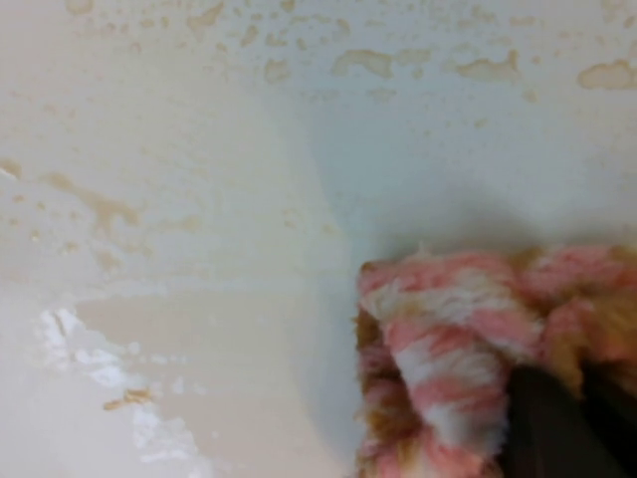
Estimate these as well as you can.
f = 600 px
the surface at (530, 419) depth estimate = 95 millimeters
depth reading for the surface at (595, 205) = 131 millimeters
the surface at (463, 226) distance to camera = 139 millimeters
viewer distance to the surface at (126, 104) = 155 millimeters
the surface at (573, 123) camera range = 130 millimeters
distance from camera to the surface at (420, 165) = 139 millimeters
